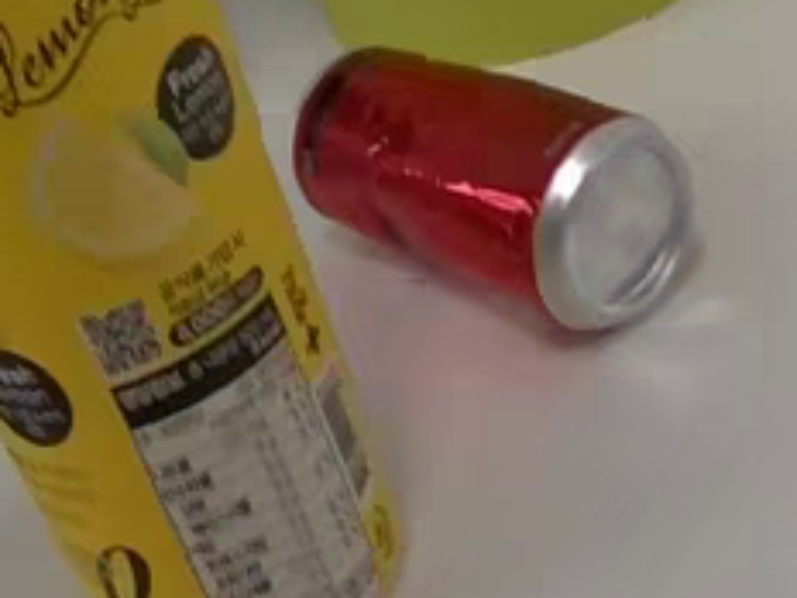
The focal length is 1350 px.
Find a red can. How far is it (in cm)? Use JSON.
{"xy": [568, 211], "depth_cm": 30.5}
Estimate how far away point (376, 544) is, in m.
0.26
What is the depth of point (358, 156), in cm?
35.6
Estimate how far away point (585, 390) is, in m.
0.31
